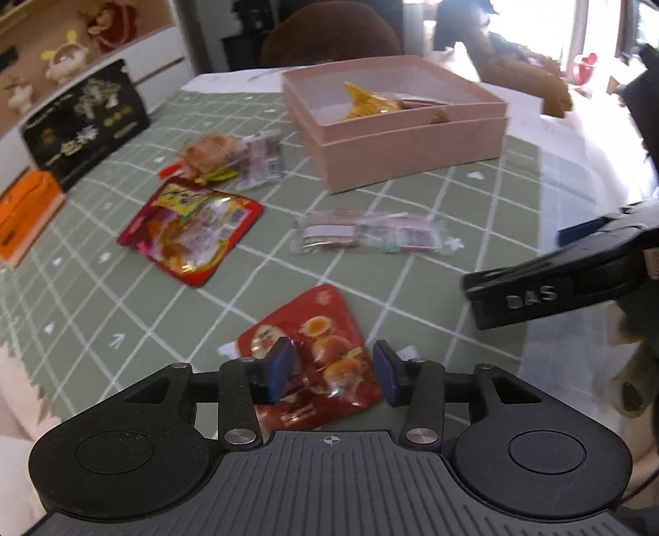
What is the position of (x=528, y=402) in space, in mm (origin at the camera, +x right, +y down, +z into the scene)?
(57, 37, 70)

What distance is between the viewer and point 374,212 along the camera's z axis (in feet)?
0.816

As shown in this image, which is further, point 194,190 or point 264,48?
point 264,48

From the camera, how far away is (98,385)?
176mm

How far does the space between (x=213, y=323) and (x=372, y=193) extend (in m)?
0.169

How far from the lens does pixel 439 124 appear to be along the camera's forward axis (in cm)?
23.7

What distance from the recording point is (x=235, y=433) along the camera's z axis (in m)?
0.061

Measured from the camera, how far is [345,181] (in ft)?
0.849

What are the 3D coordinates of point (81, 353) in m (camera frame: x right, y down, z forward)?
(-0.212, 0.069, 0.193)

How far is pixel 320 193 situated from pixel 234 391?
220mm

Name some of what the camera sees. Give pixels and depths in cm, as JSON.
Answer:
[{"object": "red egg snack packet", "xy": [315, 355], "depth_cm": 14.8}]

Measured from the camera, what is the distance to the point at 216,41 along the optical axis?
2.229 metres

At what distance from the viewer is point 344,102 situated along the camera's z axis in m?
0.387

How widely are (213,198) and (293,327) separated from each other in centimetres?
16.9

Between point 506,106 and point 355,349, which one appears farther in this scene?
point 506,106

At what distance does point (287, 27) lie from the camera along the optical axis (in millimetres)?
858

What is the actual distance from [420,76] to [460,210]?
0.256 m

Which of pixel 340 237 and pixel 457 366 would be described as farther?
pixel 340 237
